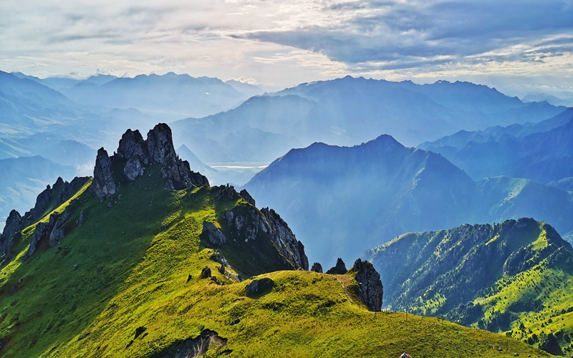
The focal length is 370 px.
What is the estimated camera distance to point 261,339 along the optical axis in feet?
218

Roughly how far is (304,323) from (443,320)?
24.1 m

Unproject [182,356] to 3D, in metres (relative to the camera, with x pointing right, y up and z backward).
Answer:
(-19.67, -33.46, -70.69)

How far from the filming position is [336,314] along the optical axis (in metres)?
71.1

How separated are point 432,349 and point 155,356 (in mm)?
51249

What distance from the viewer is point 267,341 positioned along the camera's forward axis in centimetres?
6531

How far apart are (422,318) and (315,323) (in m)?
18.9

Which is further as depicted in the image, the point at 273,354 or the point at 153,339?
the point at 153,339

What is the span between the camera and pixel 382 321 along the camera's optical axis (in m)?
65.1

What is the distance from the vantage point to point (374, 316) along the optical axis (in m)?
68.1

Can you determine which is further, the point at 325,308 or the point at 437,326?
the point at 325,308

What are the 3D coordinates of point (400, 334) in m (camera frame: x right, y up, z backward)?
(18.23, -24.86, -59.75)

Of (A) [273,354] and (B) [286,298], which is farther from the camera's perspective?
(B) [286,298]

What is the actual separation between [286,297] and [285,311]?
4748 millimetres

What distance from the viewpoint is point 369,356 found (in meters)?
55.6

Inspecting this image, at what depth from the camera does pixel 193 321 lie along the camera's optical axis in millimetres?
78688

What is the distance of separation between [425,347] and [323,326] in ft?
59.1

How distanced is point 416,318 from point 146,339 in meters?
54.9

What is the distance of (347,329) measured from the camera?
6462 centimetres

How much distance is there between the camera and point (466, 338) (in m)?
57.7

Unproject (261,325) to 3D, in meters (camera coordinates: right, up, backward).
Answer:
(-4.82, -27.77, -71.00)
